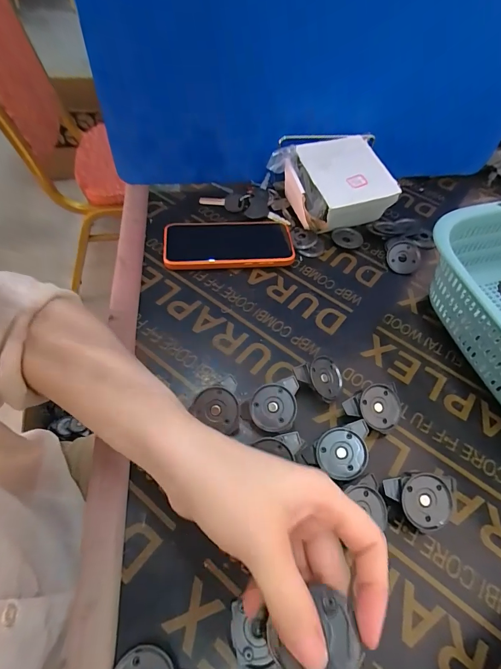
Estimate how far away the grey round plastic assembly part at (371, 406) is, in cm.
34.0
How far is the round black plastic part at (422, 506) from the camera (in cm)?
29.6
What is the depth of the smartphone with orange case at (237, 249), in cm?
46.4
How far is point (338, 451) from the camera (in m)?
0.302
